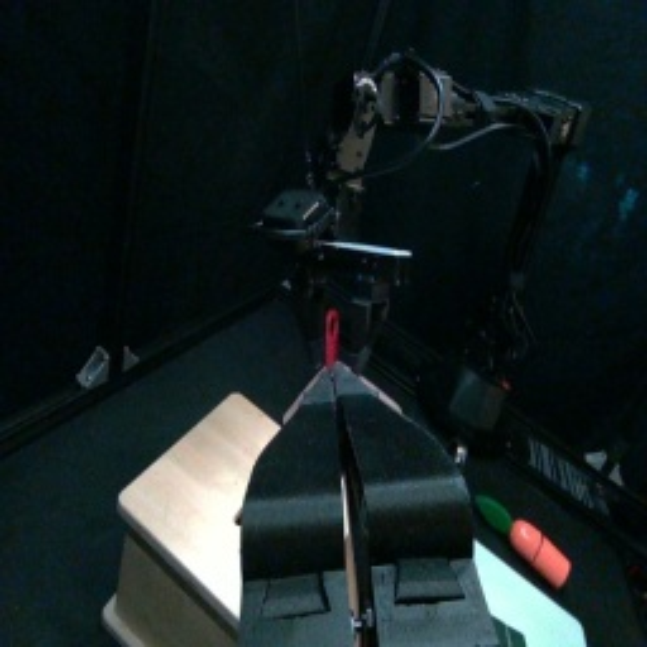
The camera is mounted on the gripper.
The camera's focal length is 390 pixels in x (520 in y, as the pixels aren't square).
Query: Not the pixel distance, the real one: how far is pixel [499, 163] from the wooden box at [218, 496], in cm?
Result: 74.8
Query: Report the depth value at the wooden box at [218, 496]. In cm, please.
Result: 29.2
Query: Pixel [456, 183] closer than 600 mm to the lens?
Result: no
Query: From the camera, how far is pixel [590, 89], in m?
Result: 0.683
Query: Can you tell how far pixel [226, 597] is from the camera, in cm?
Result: 24.3
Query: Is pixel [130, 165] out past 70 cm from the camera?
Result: no
